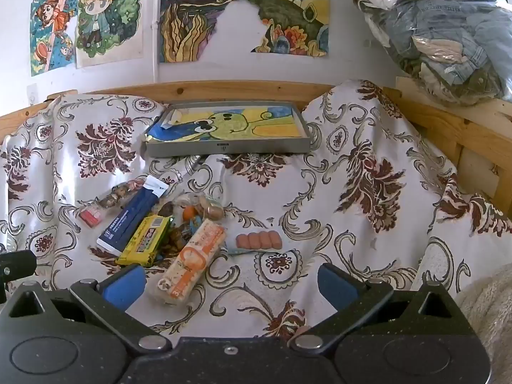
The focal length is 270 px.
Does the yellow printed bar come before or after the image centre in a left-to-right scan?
before
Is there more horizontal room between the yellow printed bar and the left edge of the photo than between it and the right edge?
no
